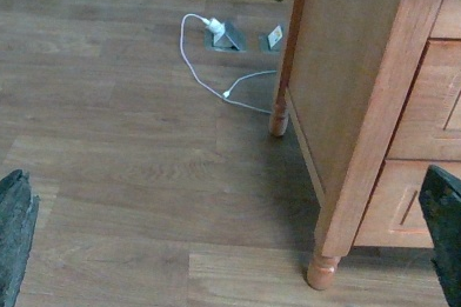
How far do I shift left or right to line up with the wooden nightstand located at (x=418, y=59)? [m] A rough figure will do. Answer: right 0.22
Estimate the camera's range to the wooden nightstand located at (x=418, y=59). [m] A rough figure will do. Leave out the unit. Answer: 0.45
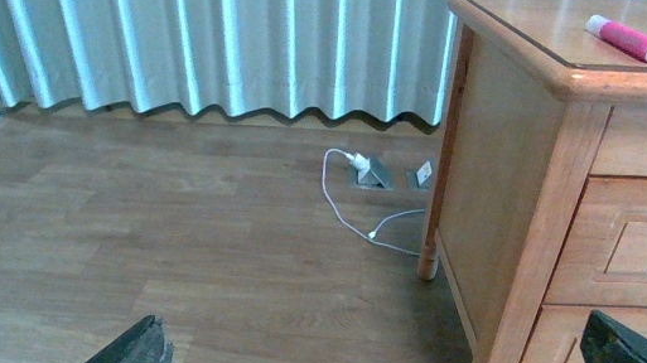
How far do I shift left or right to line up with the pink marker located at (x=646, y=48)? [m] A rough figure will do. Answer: right 0.25
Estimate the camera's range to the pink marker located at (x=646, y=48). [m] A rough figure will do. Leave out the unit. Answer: 0.40
